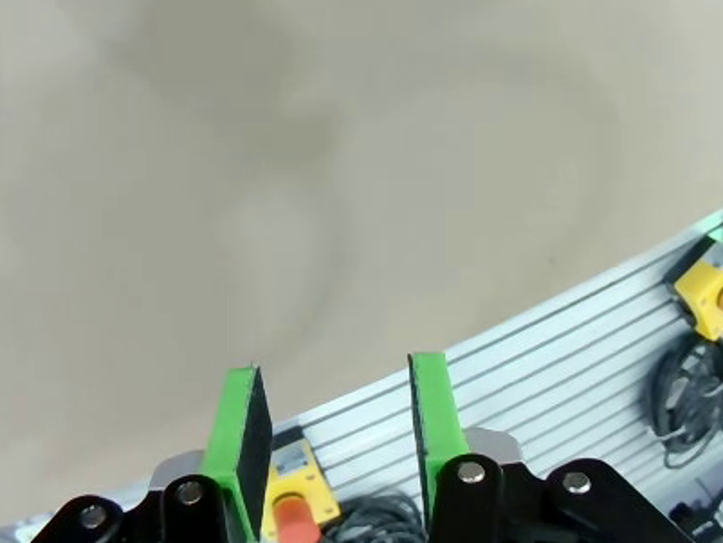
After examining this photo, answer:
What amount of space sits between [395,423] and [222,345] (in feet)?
0.957

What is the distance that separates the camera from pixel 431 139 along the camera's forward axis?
14.56 inches

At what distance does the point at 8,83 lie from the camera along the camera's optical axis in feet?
0.949

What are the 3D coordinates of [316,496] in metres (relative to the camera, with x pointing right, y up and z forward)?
(-0.039, -0.206, 0.572)

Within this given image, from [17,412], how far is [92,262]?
11.8 centimetres

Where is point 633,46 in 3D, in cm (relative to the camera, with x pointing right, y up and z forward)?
(17.8, 14.3, 38.2)

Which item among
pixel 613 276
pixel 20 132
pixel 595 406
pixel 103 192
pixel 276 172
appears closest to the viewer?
pixel 20 132

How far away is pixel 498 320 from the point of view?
43.8 cm

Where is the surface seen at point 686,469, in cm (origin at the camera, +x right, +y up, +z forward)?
(45.6, -28.5, 81.7)

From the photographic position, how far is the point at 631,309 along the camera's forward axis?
0.664 meters

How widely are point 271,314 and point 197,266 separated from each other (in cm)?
5.5

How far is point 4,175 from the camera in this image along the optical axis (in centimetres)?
30.8

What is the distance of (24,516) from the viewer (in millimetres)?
399

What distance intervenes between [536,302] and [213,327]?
216 mm

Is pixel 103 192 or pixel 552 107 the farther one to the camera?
pixel 552 107

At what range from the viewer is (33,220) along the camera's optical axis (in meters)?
0.322

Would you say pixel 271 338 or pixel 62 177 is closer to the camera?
pixel 62 177

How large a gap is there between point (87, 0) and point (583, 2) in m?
0.284

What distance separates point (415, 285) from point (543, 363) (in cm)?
30.6

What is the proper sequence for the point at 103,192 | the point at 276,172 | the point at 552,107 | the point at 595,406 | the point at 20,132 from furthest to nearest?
the point at 595,406, the point at 552,107, the point at 276,172, the point at 103,192, the point at 20,132

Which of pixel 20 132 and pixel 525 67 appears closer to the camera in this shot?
pixel 20 132

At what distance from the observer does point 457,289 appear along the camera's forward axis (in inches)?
16.43

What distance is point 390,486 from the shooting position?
2.184 feet
